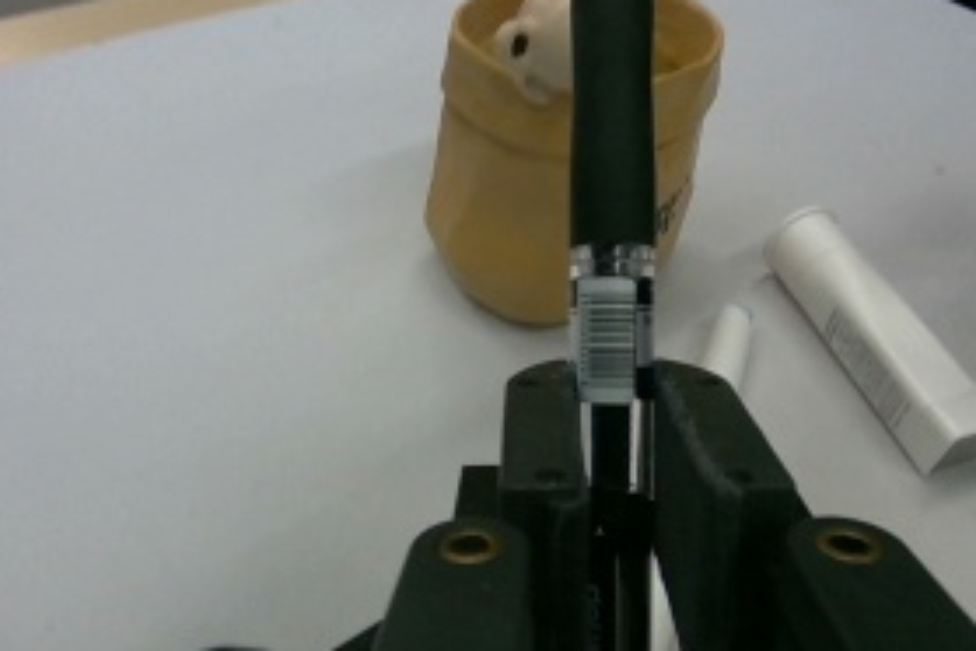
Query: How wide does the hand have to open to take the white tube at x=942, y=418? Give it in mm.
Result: 25 mm
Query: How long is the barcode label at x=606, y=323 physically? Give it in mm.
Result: 14 mm
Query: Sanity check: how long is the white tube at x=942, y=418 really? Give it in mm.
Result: 87 mm
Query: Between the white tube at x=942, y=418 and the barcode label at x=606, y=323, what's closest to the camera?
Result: The barcode label
